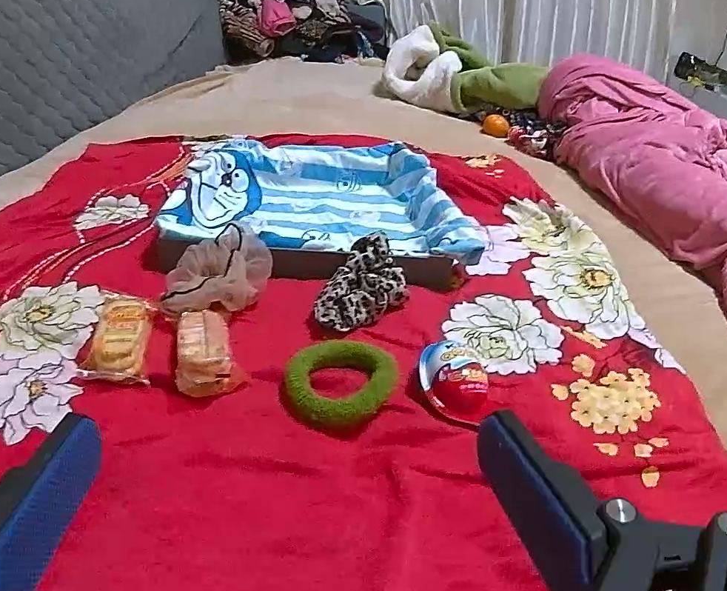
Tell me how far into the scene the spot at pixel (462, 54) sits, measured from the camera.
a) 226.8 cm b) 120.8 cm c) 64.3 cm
b
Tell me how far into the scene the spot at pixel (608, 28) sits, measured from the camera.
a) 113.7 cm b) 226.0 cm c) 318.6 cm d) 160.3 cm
b
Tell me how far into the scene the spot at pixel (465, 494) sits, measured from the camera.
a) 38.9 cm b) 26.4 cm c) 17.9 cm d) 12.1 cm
b
